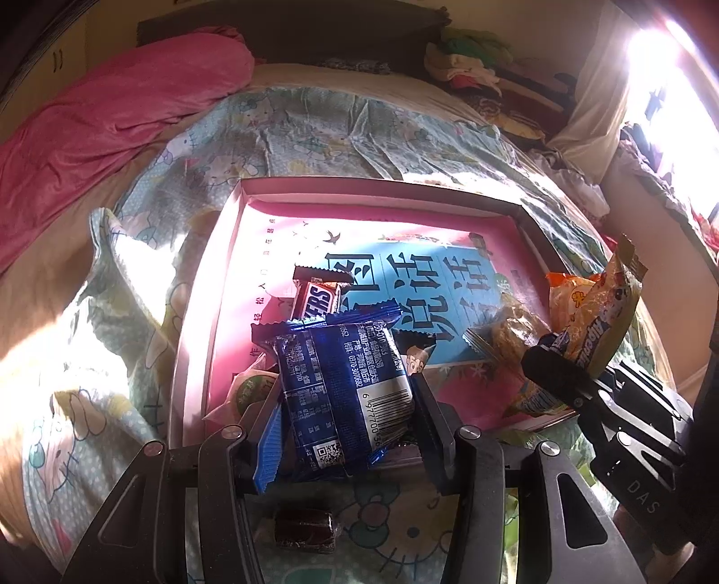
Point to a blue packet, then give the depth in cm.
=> x=342, y=382, 10.0 cm
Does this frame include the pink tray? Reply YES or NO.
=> YES
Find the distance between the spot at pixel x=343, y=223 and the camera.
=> 23.7 cm
